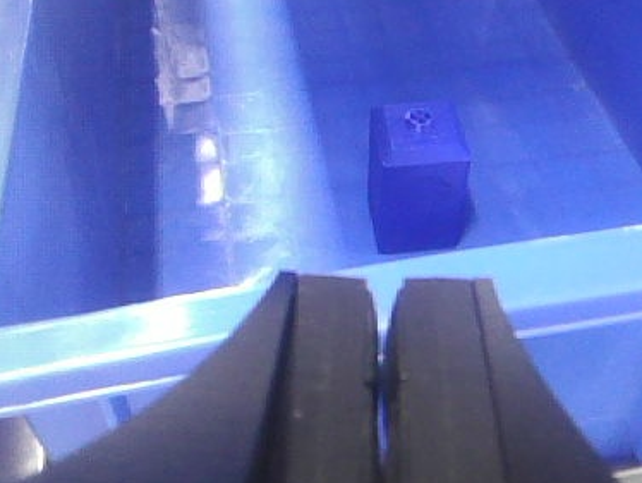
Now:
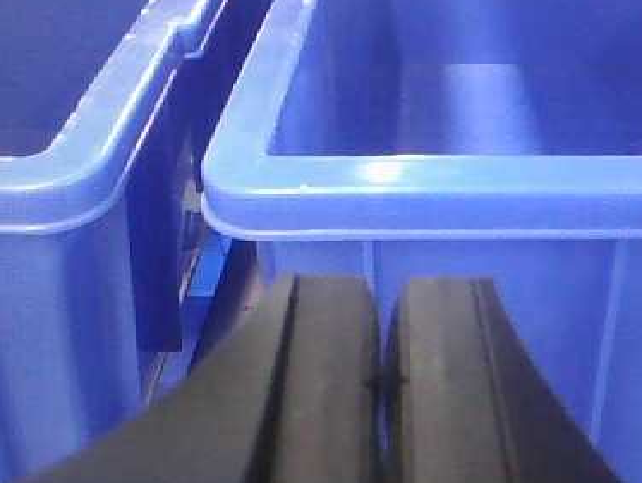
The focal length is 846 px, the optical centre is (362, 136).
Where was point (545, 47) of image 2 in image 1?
out of view
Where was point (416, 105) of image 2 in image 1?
[174, 33]
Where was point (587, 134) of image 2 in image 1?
[345, 53]
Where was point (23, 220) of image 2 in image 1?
out of view
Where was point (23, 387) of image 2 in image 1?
out of view
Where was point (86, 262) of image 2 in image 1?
out of view
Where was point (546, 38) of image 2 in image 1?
out of view
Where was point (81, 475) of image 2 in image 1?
on the gripper
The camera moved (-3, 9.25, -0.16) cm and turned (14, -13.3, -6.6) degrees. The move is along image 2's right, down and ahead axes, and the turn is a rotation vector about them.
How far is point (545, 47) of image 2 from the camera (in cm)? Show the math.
Same point in image 1: out of view, so can't triangulate
Depth by eye ≈ 66.5 cm
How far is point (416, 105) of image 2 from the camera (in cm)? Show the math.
Same point in image 1: (174, 33)
Lens distortion: small
Without the rotation = (174, 33) rotated by (-14, 13.3, 6.6) degrees = (375, 232)
Parallax in y = 232 - 105 = 127 px
Pixels from centre = 232 - 136 = 96 px
Depth = (focal length × move down - pixels from centre × move ahead) / parallax = (846 × 9.25 - 96 × (-0.16)) / 127 = (7825.5 - (-15.36)) / 127 = 7840.86 / 127 = 61.7 cm
